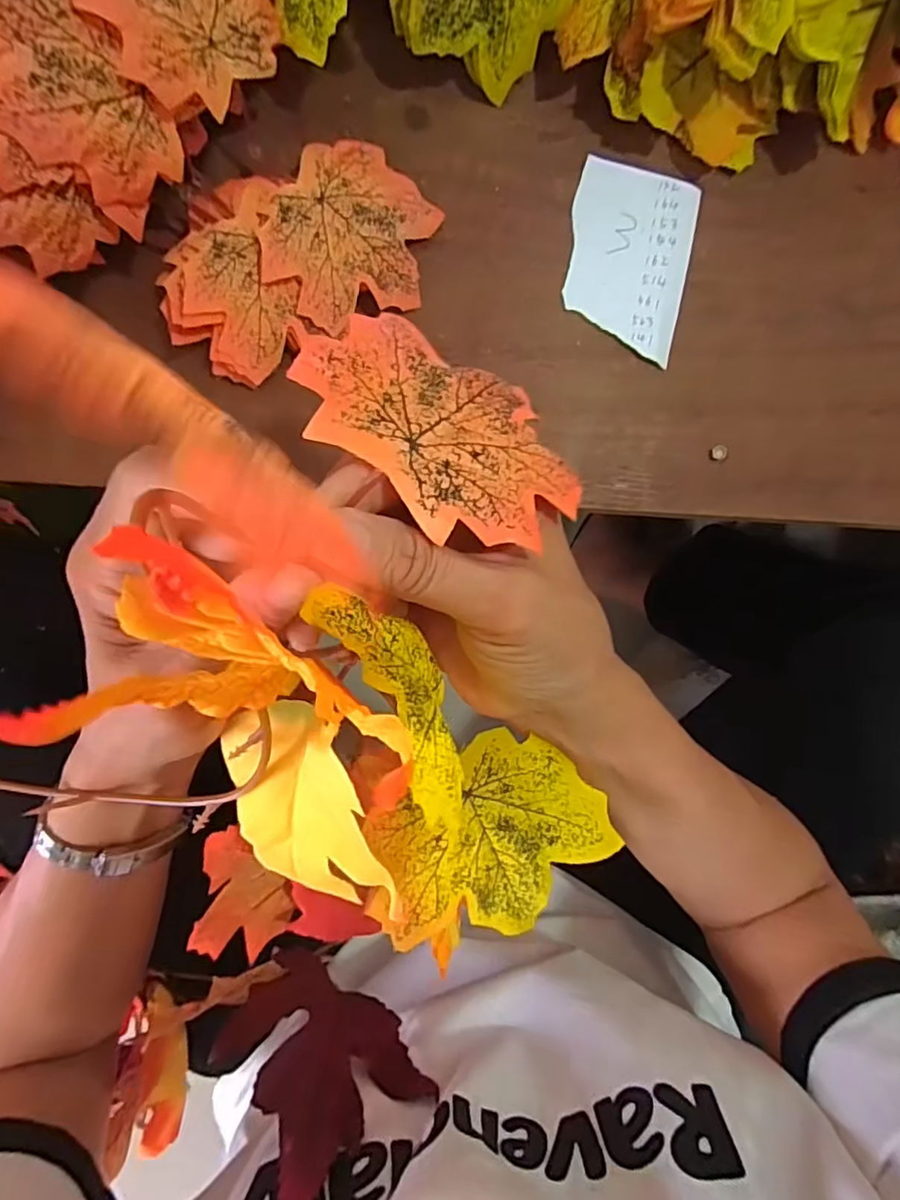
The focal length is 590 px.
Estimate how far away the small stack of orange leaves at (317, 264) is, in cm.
28.8
